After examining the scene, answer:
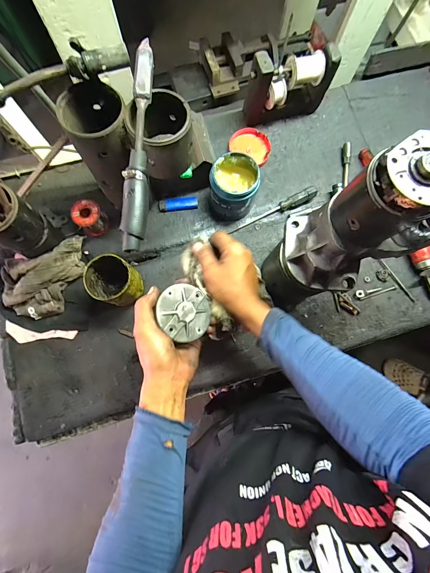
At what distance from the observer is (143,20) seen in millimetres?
2056

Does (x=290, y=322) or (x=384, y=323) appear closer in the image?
(x=290, y=322)

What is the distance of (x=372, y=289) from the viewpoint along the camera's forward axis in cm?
56.6

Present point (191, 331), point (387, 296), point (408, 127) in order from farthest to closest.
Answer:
point (408, 127) > point (387, 296) > point (191, 331)

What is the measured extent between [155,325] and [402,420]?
28.0cm

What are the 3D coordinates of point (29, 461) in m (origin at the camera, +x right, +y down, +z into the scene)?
(-0.854, 0.805, 1.284)

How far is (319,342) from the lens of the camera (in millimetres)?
349

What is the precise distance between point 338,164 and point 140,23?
2.382 m

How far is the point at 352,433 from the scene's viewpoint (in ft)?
0.979

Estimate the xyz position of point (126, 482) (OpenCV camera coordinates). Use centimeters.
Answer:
(-9.6, 21.1, 30.1)

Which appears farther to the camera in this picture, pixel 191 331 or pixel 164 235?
pixel 164 235

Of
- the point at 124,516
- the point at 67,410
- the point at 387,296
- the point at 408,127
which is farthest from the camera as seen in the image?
the point at 408,127

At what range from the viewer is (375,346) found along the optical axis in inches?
54.89

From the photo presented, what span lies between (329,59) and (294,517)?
2.287ft

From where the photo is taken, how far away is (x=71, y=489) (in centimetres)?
125.5

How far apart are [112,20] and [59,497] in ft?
5.538

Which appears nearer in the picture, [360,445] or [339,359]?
[360,445]

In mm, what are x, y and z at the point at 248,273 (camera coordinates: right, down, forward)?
(47, -19, 395)

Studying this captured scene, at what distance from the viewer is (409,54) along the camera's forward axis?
0.672 m

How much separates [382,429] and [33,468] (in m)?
1.573

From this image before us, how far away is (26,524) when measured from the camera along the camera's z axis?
4.039ft

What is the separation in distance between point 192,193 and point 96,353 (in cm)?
38.3

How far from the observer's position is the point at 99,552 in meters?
0.277
